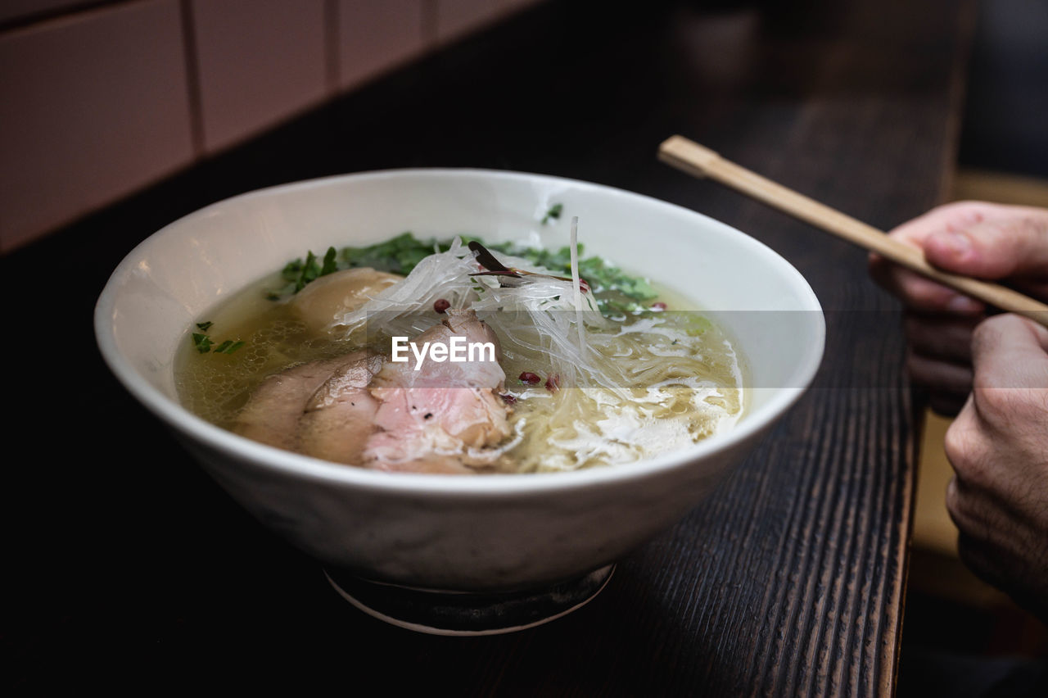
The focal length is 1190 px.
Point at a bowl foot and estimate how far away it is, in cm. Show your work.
Pixel: (467, 605)
Endpoints: (345, 599), (603, 588)
Size in pixels = √((603 − 345)² + (599 − 588)²) = 258 px
Real size ≈ 7.9 cm
Depth = focal length × real size ÷ size in pixels = 1190 × 7.9 ÷ 258 = 36.4 cm
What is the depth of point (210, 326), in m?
0.433
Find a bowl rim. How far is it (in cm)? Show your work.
Pixel: (451, 482)
Endpoints: (105, 361), (812, 378)
Size in pixels = √((812 − 105)² + (378 − 361)²) = 707 px
Real size ≈ 18.2 cm
Depth = focal length × real size ÷ size in pixels = 1190 × 18.2 ÷ 707 = 30.6 cm
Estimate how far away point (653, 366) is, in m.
0.444
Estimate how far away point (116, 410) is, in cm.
46.0
